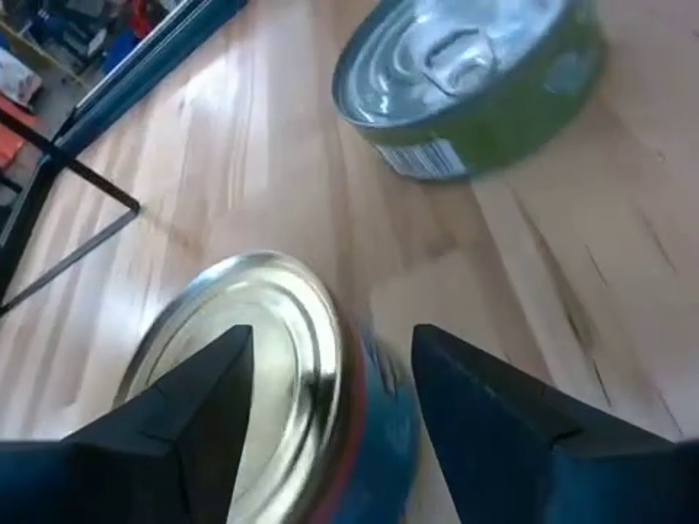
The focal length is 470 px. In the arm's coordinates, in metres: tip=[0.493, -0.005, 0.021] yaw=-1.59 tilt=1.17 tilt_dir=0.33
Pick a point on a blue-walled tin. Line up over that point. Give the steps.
Blue-walled tin: at (264, 382)
Going straight down, the gripper lands at: (339, 348)
Error right in the image ≈ -0.018 m
Error up in the image ≈ -0.005 m
Image right, in the arm's axes = (cos(yaw), sin(yaw)) = (cos(-1.59), sin(-1.59)) = (-0.019, -1.000)
Image up, in the arm's axes = (-sin(yaw), cos(yaw)) = (1.000, -0.019)
Move = error right * image right + error up * image up = -0.018 * (-0.019, -1.000) + (-0.005) * (1.000, -0.019) = (-0.005, 0.018) m
Target = tip + move = (0.493, -0.005) + (-0.005, 0.018) = (0.488, 0.013) m
Distance to move = sqrt((-0.005)^2 + 0.018^2) = 0.019 m
Lined up to begin with (within 0.02 m)? 0.019 < 0.02, so yes
